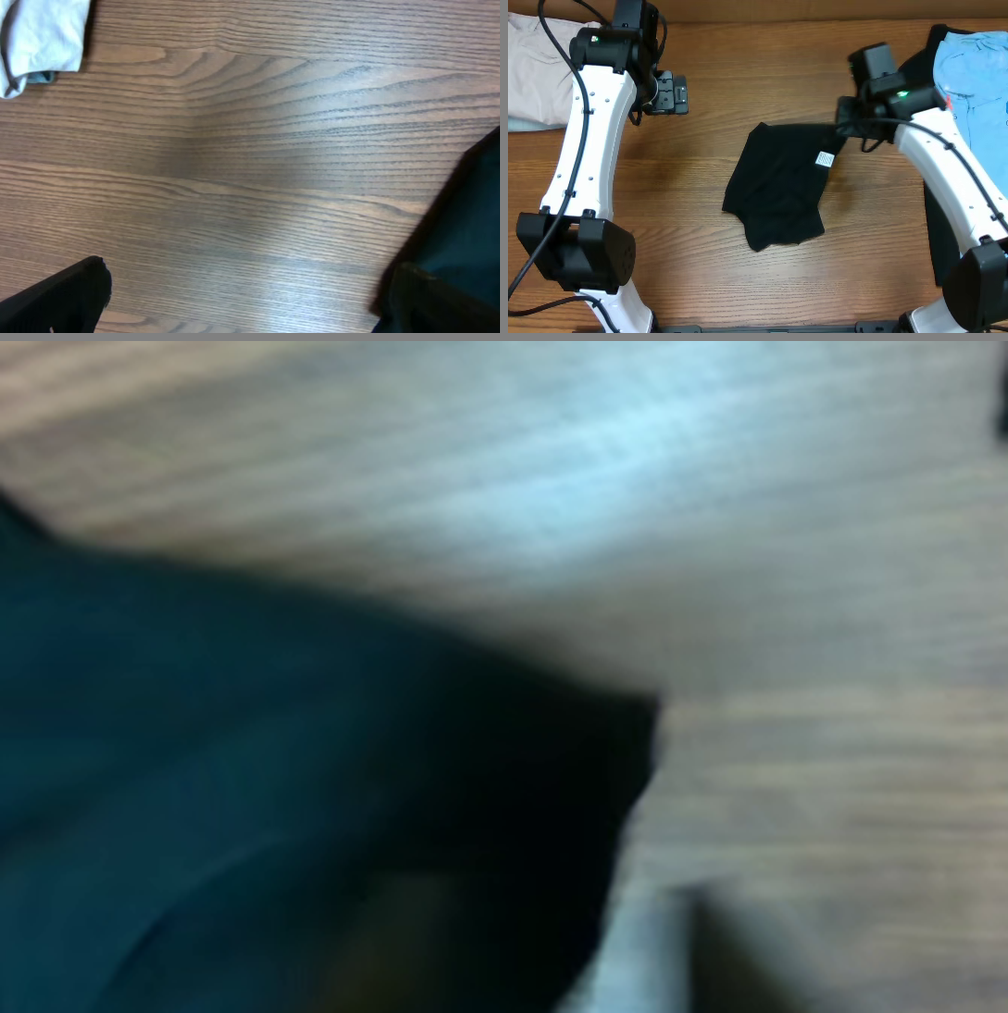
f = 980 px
### Is the black cloth located at x=139, y=822 beyond where the jaws end up after a 8.5 inches advance along their pointing direction? Yes or no?
No

### Where does the black cloth located at x=139, y=822 sit laterally compared with the fingertips?
That's 4.2 inches left.

